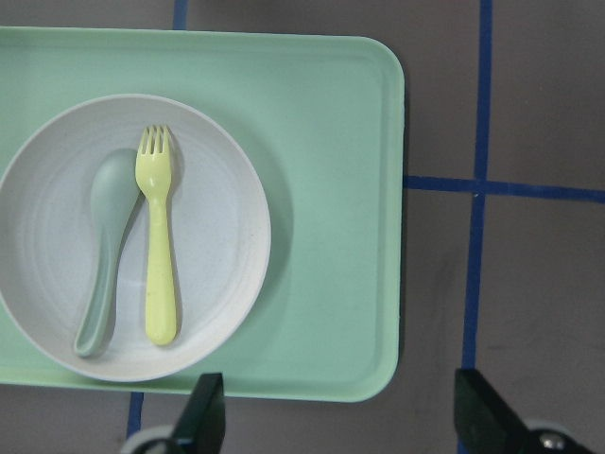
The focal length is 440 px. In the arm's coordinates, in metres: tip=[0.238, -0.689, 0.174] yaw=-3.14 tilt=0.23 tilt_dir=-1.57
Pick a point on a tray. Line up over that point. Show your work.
Tray: at (331, 189)
Spot straight below the gripper: (324, 335)
Gap right in the picture ≈ 0.008 m
Gap up in the picture ≈ 0.109 m
Picture right, in the arm's axes = (cos(yaw), sin(yaw)) = (cos(-3.14), sin(-3.14)) = (-1.000, -0.002)
Picture up, in the arm's axes = (-sin(yaw), cos(yaw)) = (0.002, -1.000)
Move = gap right × picture right + gap up × picture up = 0.008 × (-1.000, -0.002) + 0.109 × (0.002, -1.000) = (-0.008, -0.109) m
New position = tip + move = (0.238, -0.689) + (-0.008, -0.109) = (0.230, -0.798) m
Length of the move = √((-0.008)² + (-0.109)²) = 0.109 m
Already lined up (within 0.02 m)? 0.109 ≥ 0.02, so no
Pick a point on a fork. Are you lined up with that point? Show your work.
Fork: at (160, 255)
Spot straight below the gripper: (324, 335)
Gap right in the picture ≈ -0.117 m
Gap up in the picture ≈ 0.060 m
Picture right, in the arm's axes = (cos(yaw), sin(yaw)) = (cos(-3.14), sin(-3.14)) = (-1.000, -0.002)
Picture up, in the arm's axes = (-sin(yaw), cos(yaw)) = (0.002, -1.000)
Move = gap right × picture right + gap up × picture up = -0.117 × (-1.000, -0.002) + 0.060 × (0.002, -1.000) = (0.117, -0.060) m
New position = tip + move = (0.238, -0.689) + (0.117, -0.060) = (0.355, -0.749) m
Length of the move = √(0.117² + (-0.060)²) = 0.131 m
Lined up (within 0.02 m)? 0.131 ≥ 0.02, so no
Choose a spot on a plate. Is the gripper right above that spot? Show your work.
Plate: at (222, 218)
Spot straight below the gripper: (324, 335)
Gap right in the picture ≈ -0.073 m
Gap up in the picture ≈ 0.088 m
Picture right, in the arm's axes = (cos(yaw), sin(yaw)) = (cos(-3.14), sin(-3.14)) = (-1.000, -0.002)
Picture up, in the arm's axes = (-sin(yaw), cos(yaw)) = (0.002, -1.000)
Move = gap right × picture right + gap up × picture up = -0.073 × (-1.000, -0.002) + 0.088 × (0.002, -1.000) = (0.073, -0.088) m
New position = tip + move = (0.238, -0.689) + (0.073, -0.088) = (0.311, -0.777) m
Length of the move = √(0.073² + (-0.088)²) = 0.114 m
Lined up (within 0.02 m)? 0.114 ≥ 0.02, so no
